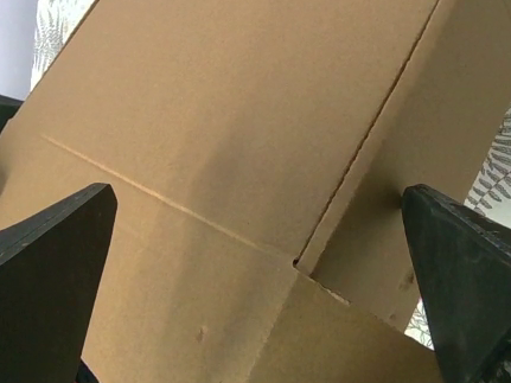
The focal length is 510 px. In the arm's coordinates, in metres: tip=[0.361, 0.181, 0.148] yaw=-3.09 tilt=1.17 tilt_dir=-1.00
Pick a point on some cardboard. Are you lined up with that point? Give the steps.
Cardboard: pixel (279, 81)
Spot straight below the gripper: (258, 194)
Offset right in the image ≈ -0.007 m, after correcting for the viewing angle (in raw pixels, the point is right of the landing spot)
Offset up in the image ≈ 0.036 m
Image right, in the arm's axes = (cos(yaw), sin(yaw)) = (cos(-3.09), sin(-3.09)) = (-0.999, -0.052)
Image up, in the arm's axes = (-sin(yaw), cos(yaw)) = (0.052, -0.999)
Move = offset right * image right + offset up * image up = -0.007 * (-0.999, -0.052) + 0.036 * (0.052, -0.999) = (0.009, -0.036) m
Goal = tip + move = (0.361, 0.181) + (0.009, -0.036) = (0.370, 0.145) m
Distance to move = sqrt(0.009^2 + (-0.036)^2) = 0.037 m
Lined up (within 0.02 m)? 0.037 >= 0.02, so no
